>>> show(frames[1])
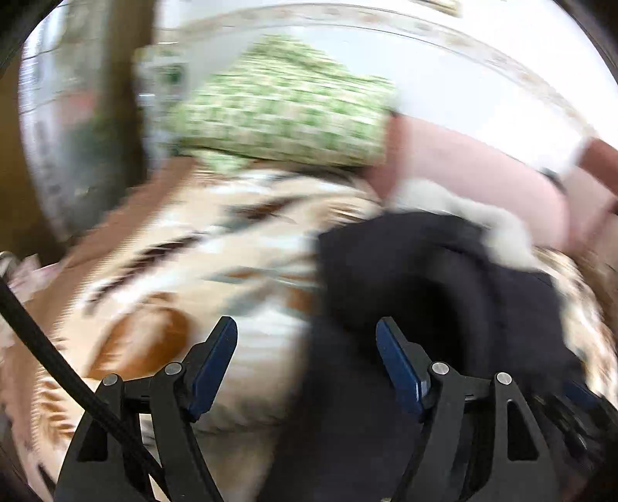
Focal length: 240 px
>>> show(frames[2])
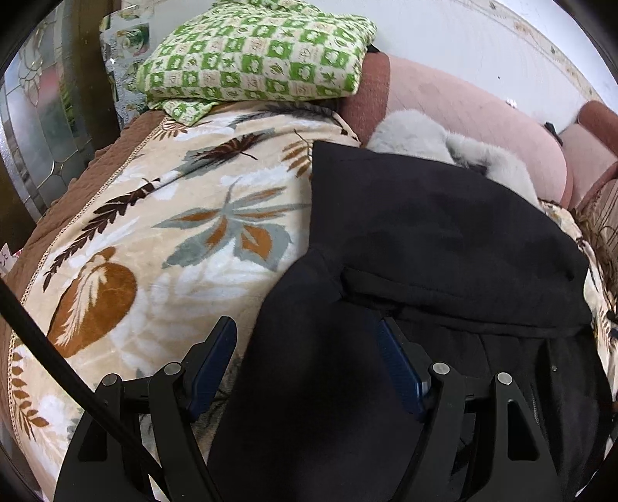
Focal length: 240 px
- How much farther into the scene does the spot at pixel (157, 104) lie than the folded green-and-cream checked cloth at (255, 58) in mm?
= 92
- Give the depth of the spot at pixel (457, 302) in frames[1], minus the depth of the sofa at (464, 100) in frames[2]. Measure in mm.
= -192
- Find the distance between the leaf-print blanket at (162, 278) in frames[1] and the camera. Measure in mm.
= 284
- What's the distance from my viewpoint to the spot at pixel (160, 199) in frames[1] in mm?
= 419
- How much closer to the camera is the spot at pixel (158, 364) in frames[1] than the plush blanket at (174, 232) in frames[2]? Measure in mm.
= 36
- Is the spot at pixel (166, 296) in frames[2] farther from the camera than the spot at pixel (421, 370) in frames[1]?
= yes
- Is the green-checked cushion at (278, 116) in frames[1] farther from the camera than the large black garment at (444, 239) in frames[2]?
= yes
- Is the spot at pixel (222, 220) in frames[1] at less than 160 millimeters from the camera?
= no
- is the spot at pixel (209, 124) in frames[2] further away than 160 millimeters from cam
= yes
